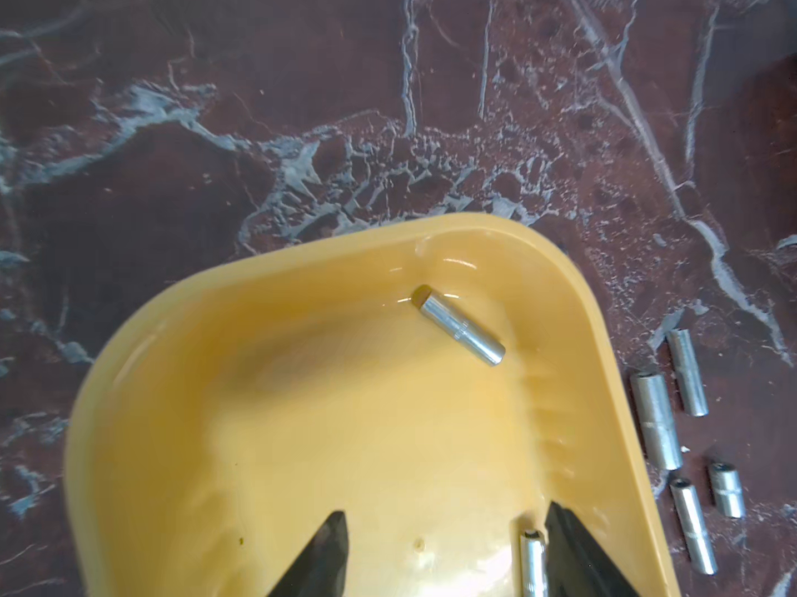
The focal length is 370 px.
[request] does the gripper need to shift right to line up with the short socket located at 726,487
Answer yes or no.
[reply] yes
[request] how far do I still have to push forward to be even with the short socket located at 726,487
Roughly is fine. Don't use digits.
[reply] nine centimetres
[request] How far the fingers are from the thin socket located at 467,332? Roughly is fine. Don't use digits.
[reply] nine centimetres
